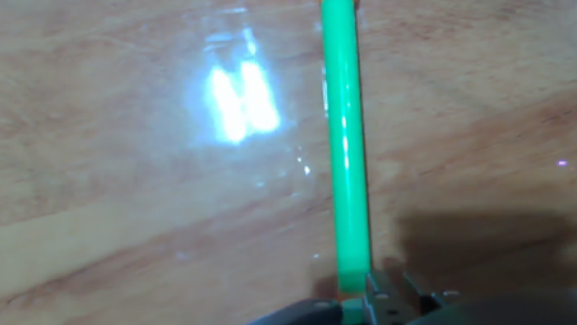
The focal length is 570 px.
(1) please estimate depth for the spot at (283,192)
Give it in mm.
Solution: 353 millimetres
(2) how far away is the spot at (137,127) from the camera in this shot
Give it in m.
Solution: 0.356 metres
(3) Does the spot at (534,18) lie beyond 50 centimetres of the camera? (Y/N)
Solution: N
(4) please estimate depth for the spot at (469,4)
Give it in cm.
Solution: 34.7 centimetres
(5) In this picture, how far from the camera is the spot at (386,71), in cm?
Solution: 35.0 centimetres
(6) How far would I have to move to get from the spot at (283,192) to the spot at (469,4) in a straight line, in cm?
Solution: 16.1 centimetres
